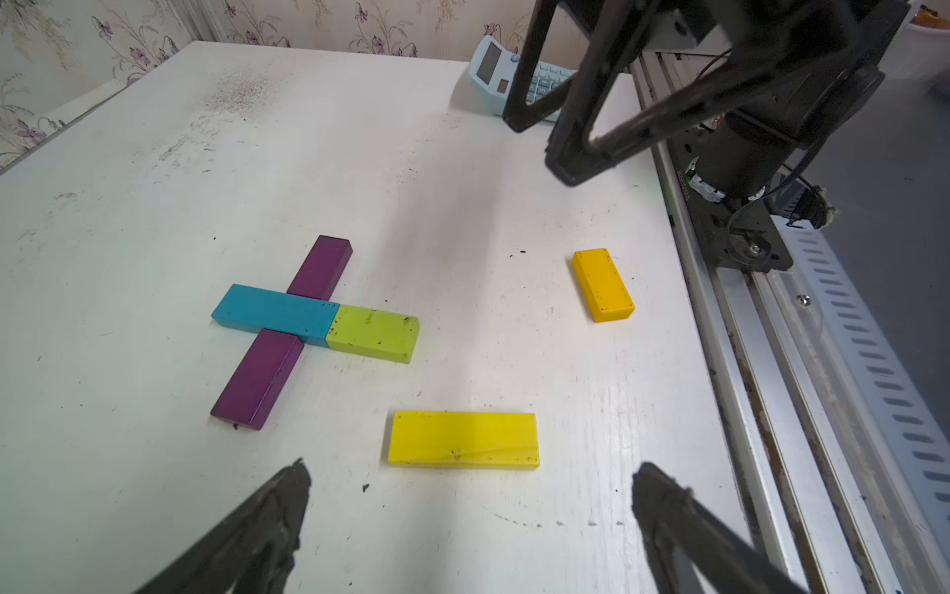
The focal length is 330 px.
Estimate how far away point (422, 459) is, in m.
0.197
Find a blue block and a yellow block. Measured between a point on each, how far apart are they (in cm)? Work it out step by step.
Blue block: pixel (252, 310), depth ≈ 24.8 cm
Yellow block: pixel (443, 440), depth ≈ 20.3 cm
Gap in the image plane ≈ 16.3 cm
Depth gap = 24.8 − 20.3 = 4.5 cm
Total distance = √(gap in the image plane² + depth gap²) = √(16.3² + 4.5²) = 16.9 cm
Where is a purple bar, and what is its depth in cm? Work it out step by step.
Position in the image: (318, 277)
Opposite edges: (307, 297), (336, 238)
Apparent size = √((336 − 307)² + (297 − 238)²) = 66 px
Actual size ≈ 5.5 cm
Distance from the camera = focal length × actual size ÷ apparent size = 330 × 5.5 ÷ 66 = 27.5 cm
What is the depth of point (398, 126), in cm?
41.3
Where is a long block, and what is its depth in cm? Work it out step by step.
Position in the image: (367, 332)
Opposite edges: (331, 325), (416, 341)
Apparent size = √((416 − 331)² + (341 − 325)²) = 86 px
Actual size ≈ 6.3 cm
Distance from the camera = focal length × actual size ÷ apparent size = 330 × 6.3 ÷ 86 = 24.2 cm
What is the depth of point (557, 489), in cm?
20.0
